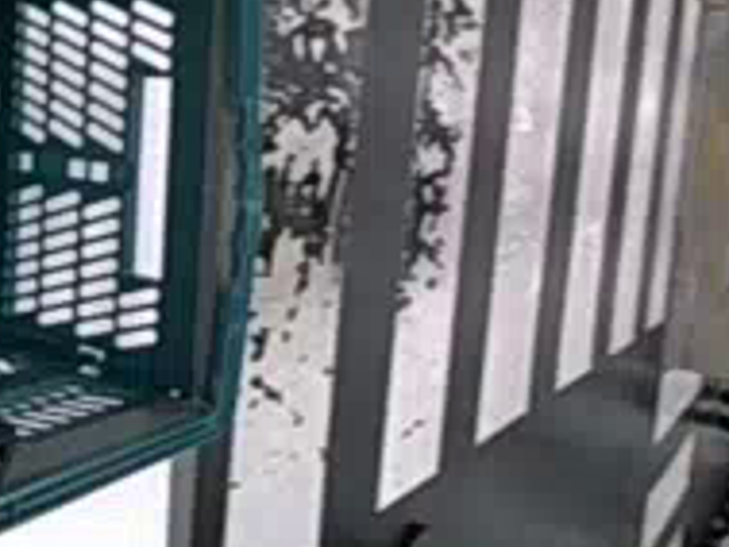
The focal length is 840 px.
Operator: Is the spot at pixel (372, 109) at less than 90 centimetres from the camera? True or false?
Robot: false
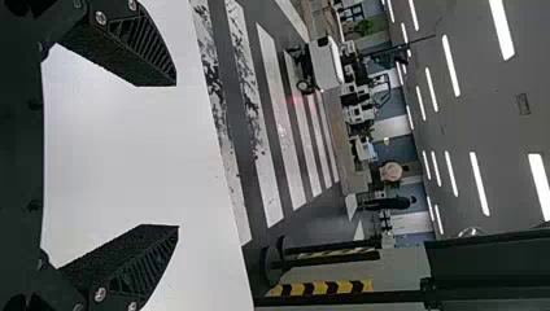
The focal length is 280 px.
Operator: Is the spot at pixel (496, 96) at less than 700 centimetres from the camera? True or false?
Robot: true
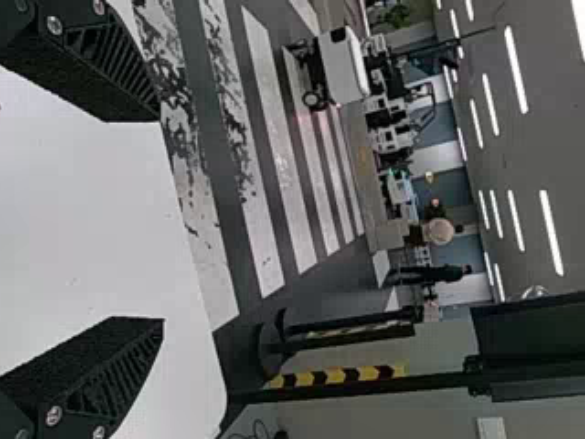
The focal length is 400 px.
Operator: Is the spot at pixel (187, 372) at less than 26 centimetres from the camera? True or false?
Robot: false
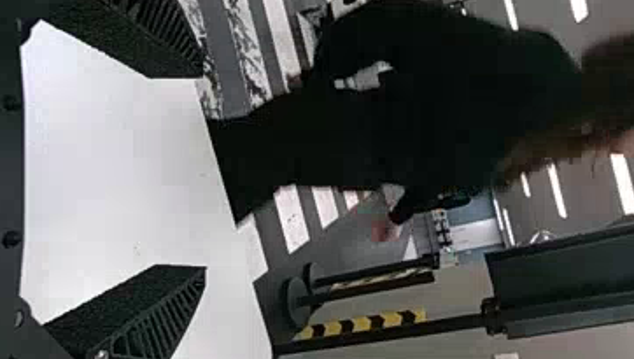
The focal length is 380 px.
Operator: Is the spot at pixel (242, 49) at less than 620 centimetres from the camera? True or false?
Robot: true
